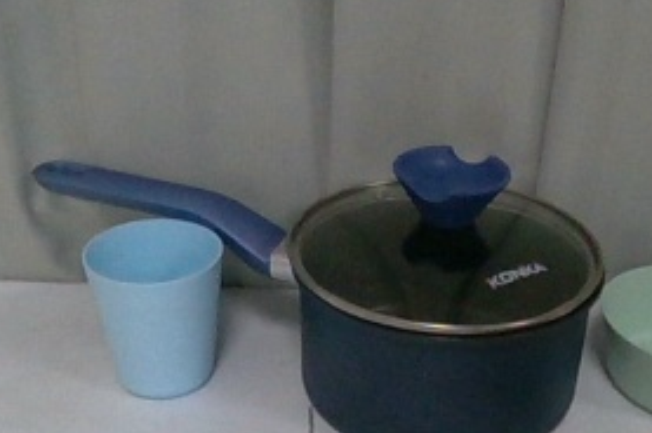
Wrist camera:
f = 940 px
[request] What's the light blue cup's width?
(1) 1.5 centimetres (2) 0.7 centimetres (3) 6.4 centimetres (4) 3.1 centimetres
[reply] (3) 6.4 centimetres
[request] Give the depth of the light blue cup relative to the camera.
(1) 51.5 centimetres (2) 100.5 centimetres
[reply] (1) 51.5 centimetres
[request] Can u tell how long the light blue cup is
(1) 10.3 centimetres (2) 5.5 centimetres
[reply] (1) 10.3 centimetres
